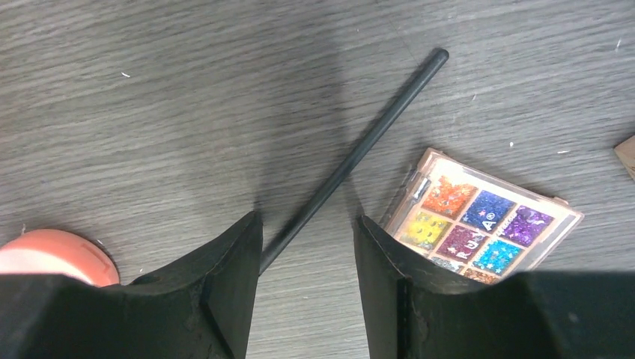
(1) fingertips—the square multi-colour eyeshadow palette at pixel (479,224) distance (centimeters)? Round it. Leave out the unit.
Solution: 8
